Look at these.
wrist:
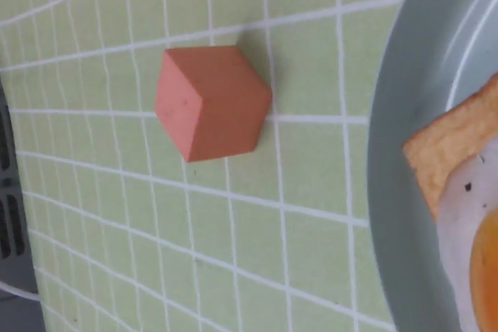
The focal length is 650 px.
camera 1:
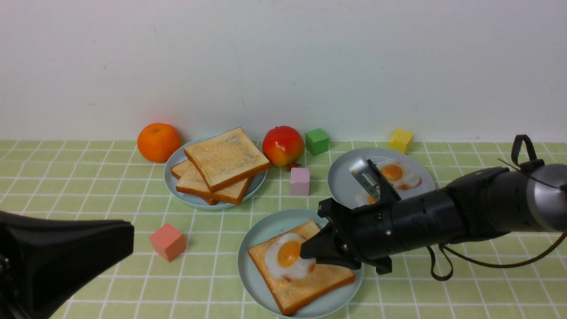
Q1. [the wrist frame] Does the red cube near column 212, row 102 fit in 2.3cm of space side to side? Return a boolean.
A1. false

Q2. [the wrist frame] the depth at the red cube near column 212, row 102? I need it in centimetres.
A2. 27.1cm

